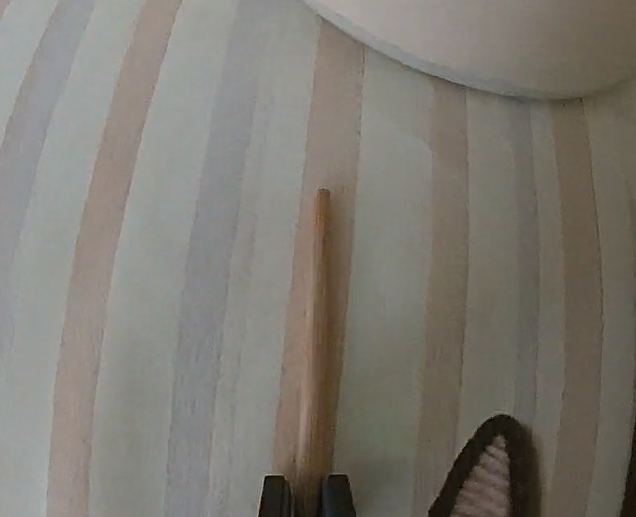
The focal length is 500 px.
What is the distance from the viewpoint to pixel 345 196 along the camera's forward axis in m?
0.138

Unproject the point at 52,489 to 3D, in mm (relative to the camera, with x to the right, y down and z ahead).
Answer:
(-73, 60, 110)

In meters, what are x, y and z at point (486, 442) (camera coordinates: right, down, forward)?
(0.047, 0.049, 0.125)

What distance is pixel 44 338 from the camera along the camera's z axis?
121 millimetres

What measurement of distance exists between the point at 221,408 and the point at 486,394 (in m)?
0.072

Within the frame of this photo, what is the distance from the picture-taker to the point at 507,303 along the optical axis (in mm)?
135

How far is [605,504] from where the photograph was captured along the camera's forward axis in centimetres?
12.2

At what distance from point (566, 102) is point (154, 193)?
0.141 m

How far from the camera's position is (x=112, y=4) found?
5.94 inches

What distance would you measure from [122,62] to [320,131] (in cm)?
6.9

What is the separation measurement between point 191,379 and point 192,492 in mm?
30

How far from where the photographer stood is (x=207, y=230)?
0.132 meters

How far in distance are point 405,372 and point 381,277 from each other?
2.6 centimetres

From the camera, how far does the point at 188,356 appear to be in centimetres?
12.3

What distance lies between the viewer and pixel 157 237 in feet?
0.428

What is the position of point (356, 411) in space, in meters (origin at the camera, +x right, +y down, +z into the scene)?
(0.010, 0.039, 0.124)

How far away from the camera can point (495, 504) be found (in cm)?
12.0
